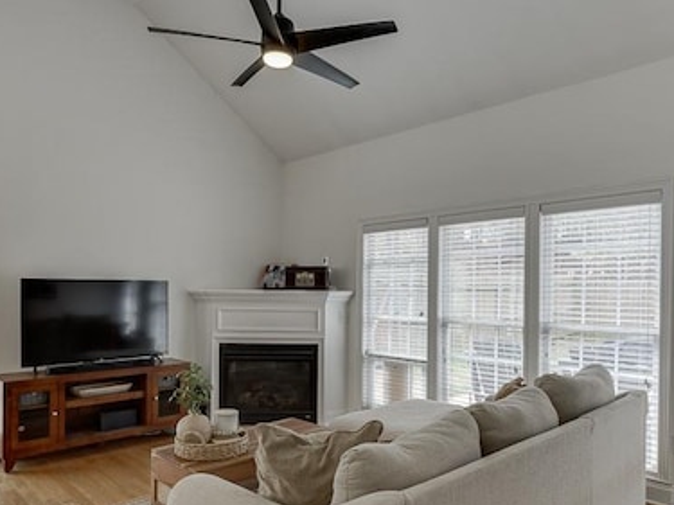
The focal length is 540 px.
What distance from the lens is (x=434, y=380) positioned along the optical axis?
471 cm

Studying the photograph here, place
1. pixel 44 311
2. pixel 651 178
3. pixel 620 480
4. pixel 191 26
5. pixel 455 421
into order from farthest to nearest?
1. pixel 191 26
2. pixel 44 311
3. pixel 651 178
4. pixel 620 480
5. pixel 455 421

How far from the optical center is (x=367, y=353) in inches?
210

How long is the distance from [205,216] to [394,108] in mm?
2232

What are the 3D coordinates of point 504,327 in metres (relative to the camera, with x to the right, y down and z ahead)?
(1.33, 0.61, 4.27)

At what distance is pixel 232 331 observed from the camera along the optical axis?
17.3ft

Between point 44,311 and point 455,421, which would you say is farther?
point 44,311

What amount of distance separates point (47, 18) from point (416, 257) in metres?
3.77

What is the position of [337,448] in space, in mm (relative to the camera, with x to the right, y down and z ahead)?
(-1, 683, 1822)

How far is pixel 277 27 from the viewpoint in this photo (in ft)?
9.57

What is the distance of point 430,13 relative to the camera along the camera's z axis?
396cm

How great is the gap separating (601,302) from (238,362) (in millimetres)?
3296

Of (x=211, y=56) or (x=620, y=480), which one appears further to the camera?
(x=211, y=56)

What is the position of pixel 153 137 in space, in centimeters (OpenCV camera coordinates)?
(-179, -110, 534)

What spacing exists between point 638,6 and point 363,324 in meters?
3.35

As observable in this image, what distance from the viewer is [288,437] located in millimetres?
1864

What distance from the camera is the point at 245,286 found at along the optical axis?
5.98m

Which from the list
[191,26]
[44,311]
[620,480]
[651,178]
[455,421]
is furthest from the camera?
[191,26]

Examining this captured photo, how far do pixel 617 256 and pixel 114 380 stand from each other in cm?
407

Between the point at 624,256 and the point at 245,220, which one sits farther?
the point at 245,220

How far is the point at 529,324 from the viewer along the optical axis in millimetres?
4078

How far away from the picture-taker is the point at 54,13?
476 cm

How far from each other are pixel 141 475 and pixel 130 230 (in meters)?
2.27
